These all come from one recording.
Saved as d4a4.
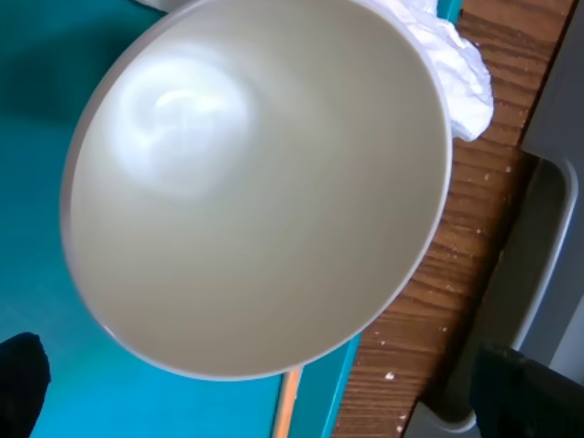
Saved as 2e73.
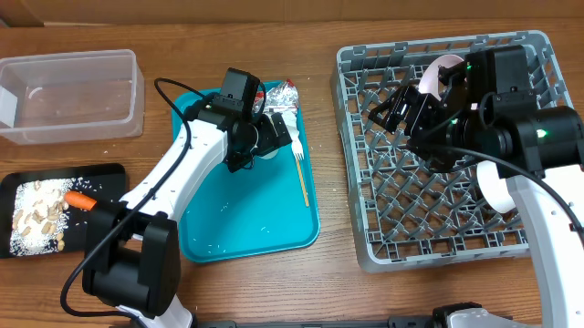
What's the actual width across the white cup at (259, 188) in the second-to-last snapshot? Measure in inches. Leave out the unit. 2.9
